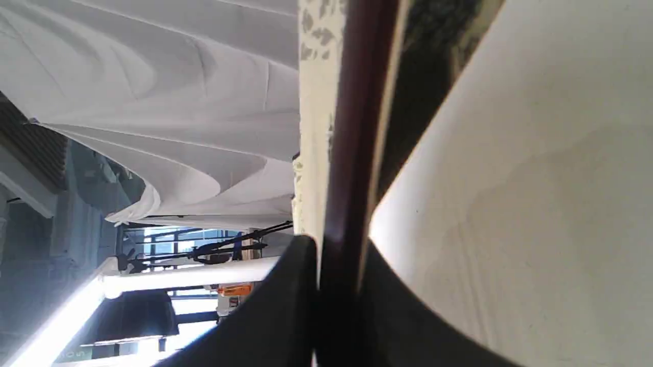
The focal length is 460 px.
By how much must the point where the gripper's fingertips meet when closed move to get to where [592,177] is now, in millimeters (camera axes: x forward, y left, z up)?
(101, -122, 21)

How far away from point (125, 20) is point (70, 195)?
503.7 centimetres

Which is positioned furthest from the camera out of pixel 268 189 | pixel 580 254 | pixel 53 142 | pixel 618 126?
pixel 53 142

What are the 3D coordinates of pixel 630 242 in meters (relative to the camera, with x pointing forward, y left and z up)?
(0.205, -0.130, -0.036)

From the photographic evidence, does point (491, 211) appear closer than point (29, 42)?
Yes

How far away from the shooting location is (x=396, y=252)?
488 mm

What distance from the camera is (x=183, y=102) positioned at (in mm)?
1964

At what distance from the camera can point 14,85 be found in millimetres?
1761

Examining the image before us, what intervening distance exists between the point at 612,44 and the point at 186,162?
2.42 m

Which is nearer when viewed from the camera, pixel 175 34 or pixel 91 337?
pixel 175 34

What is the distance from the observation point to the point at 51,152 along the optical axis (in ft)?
17.48

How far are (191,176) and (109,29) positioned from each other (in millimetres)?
1270

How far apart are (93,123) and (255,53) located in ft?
3.20

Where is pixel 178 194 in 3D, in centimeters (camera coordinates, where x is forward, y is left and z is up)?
(281.5, 92.7, -21.8)

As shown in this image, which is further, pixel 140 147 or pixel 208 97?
pixel 140 147

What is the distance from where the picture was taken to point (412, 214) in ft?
1.44

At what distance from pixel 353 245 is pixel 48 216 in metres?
6.01

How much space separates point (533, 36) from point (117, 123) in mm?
2129

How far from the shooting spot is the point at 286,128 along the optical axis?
2.25 m

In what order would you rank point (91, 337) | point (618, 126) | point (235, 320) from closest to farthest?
point (235, 320), point (618, 126), point (91, 337)

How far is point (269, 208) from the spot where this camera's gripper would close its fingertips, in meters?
3.22

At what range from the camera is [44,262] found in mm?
4971

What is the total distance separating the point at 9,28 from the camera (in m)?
1.42

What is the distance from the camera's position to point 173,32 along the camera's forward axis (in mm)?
1496

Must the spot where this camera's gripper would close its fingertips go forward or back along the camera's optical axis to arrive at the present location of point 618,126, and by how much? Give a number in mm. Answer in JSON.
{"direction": "forward", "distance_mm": 87}

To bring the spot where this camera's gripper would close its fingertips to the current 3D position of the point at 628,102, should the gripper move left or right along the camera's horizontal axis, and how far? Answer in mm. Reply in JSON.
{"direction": "right", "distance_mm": 128}

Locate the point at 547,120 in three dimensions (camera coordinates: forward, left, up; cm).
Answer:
(25.5, -11.7, 2.1)
